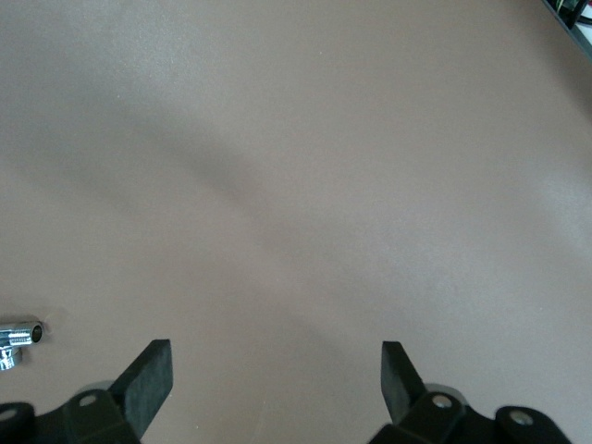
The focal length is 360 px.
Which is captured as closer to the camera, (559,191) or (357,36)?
(357,36)

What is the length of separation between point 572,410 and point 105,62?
55.1cm

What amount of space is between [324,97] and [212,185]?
11.6 cm

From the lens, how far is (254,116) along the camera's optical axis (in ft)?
0.946

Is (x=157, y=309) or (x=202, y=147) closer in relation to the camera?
(x=202, y=147)

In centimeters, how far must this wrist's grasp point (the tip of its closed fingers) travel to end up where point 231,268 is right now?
15.9

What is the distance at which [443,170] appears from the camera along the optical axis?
31.1cm

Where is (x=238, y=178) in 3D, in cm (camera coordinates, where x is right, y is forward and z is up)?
(-5.0, 29.8, 3.9)

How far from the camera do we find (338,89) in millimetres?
289

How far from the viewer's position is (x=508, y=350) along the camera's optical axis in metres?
0.355

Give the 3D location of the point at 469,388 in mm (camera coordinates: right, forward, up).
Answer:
(173, 361, -164)

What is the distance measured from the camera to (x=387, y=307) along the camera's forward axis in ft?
1.096

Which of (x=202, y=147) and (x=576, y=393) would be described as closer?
(x=202, y=147)

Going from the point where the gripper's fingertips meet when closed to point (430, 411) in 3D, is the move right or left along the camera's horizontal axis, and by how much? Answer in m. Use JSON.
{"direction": "right", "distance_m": 0.048}

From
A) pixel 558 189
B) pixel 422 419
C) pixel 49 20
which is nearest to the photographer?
pixel 422 419

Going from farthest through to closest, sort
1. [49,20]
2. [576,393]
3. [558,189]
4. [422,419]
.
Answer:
[576,393] → [558,189] → [49,20] → [422,419]

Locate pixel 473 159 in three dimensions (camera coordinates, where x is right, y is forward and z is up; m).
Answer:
(0.152, 0.311, 0.058)

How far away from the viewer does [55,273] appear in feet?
0.990

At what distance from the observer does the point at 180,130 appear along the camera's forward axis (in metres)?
0.286

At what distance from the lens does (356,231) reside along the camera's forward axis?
0.316 m

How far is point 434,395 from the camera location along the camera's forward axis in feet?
0.358

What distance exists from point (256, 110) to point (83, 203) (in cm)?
16.1

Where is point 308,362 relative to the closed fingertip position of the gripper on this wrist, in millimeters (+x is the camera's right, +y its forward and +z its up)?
(19, 175, -67)

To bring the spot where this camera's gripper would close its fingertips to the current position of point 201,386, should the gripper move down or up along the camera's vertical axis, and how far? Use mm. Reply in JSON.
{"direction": "down", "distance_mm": 89}

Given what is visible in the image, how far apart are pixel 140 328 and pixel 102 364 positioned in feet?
0.165

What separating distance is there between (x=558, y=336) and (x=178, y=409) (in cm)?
38.0

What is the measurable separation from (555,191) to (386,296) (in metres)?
0.181
